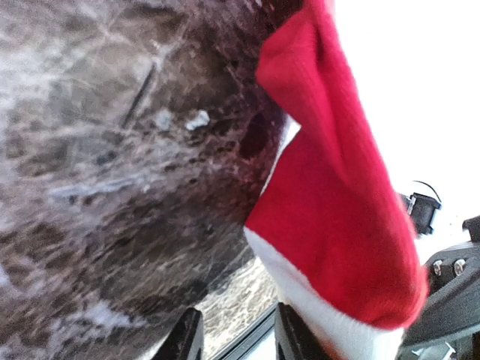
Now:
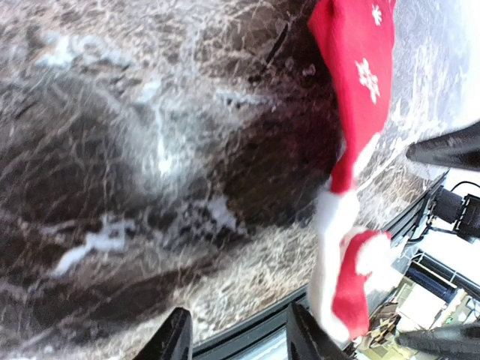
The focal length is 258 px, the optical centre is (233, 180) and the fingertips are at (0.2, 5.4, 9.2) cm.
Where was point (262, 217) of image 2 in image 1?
[162, 304]
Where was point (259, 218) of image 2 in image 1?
[159, 306]
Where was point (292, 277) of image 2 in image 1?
[222, 335]
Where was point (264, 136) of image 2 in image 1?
[138, 225]
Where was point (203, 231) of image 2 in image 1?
[91, 337]
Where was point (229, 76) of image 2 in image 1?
[65, 165]
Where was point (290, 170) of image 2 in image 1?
[188, 249]
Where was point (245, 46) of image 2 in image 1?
[84, 114]
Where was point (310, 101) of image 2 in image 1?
[205, 161]
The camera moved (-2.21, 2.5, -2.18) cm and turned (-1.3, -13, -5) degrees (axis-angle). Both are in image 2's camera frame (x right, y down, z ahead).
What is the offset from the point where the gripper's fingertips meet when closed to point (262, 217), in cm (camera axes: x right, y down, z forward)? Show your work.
In image 1: (162, 304)
Lens distortion: too large to triangulate
Depth by eye ≈ 11.0 cm
Right of the camera = (x - centre x) · depth / focal length = (262 - 233) · 11.0 / 258 = 1.2 cm
Down from the camera = (y - centre y) · depth / focal length = (217 - 180) · 11.0 / 258 = 1.6 cm
Offset = (right, down, depth) - fingertips = (1.2, 1.6, 11.0) - (0.2, 5.4, 9.2) = (1.0, -3.8, 1.8) cm
Is that point where the fingertips would close? no
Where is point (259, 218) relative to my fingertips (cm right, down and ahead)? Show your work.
In image 1: (159, 306)
Lens distortion: too large to triangulate
Depth by eye ≈ 10.9 cm
Right of the camera = (x - centre x) · depth / focal length = (259 - 233) · 10.9 / 258 = 1.1 cm
Down from the camera = (y - centre y) · depth / focal length = (218 - 180) · 10.9 / 258 = 1.6 cm
Offset = (right, down, depth) - fingertips = (1.1, 1.6, 10.9) - (0.2, 5.4, 9.2) = (0.9, -3.8, 1.7) cm
Is that point where the fingertips would close? no
